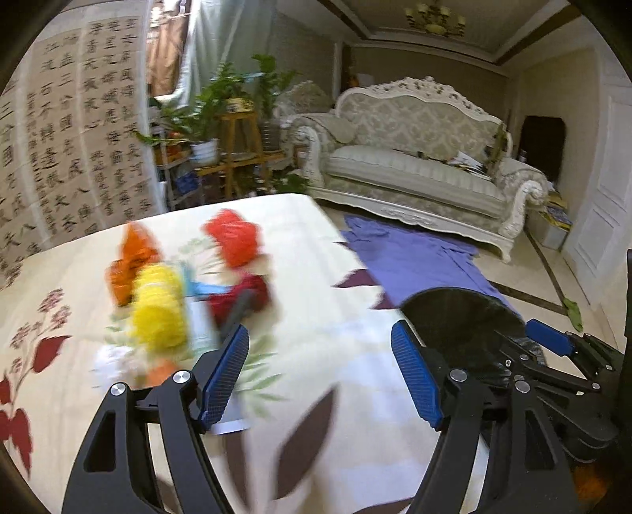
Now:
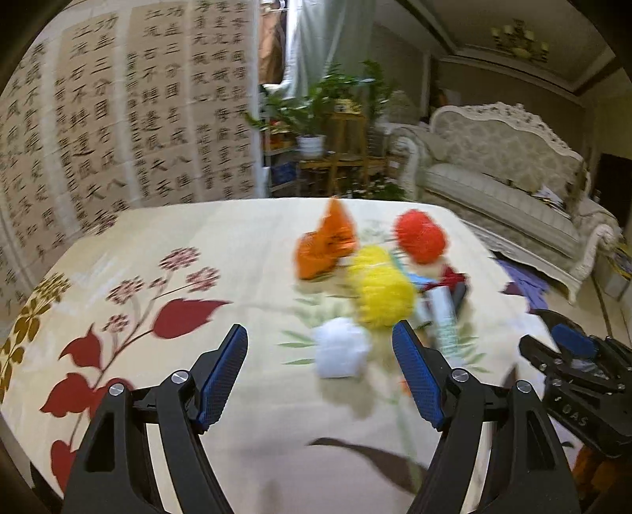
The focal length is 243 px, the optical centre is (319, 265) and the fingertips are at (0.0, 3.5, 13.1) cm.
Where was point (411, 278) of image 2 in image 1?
[199, 290]
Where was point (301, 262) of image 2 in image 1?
[112, 290]
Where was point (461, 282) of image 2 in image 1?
[249, 289]
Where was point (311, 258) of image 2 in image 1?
[117, 285]
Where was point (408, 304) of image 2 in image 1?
[170, 324]
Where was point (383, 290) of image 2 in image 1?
[139, 313]
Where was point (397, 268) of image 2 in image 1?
[171, 286]
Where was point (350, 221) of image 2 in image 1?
[153, 240]
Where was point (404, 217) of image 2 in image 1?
[211, 221]
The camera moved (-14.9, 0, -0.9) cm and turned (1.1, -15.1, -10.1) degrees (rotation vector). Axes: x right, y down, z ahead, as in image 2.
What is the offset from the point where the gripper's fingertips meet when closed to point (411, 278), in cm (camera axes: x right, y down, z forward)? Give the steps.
In image 1: (199, 290)
Lens distortion: too large to triangulate
Depth by eye ~ 24.7 cm
Right of the camera ~ 9.9 cm
Down from the camera ~ 1.3 cm
From the fingertips = (right, down, depth) - fingertips = (9.9, 1.3, 24.7) - (0.0, 3.5, 13.1) = (9.9, -2.2, 11.6) cm
Is that point where the fingertips would close? no
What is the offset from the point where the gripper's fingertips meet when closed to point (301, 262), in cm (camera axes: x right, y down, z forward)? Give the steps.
In image 1: (112, 290)
Lens distortion: too large to triangulate
Depth by eye ~ 24.8 cm
Right of the camera = (x - centre x) * depth / focal length = (301 - 319) * 24.8 / 243 = -1.8 cm
Down from the camera = (y - centre y) * depth / focal length = (262 - 265) * 24.8 / 243 = -0.3 cm
From the fingertips = (right, down, depth) - fingertips = (-1.8, -0.3, 24.8) - (0.0, 3.5, 13.1) = (-1.8, -3.8, 11.7) cm
Is that point where the fingertips would close? no
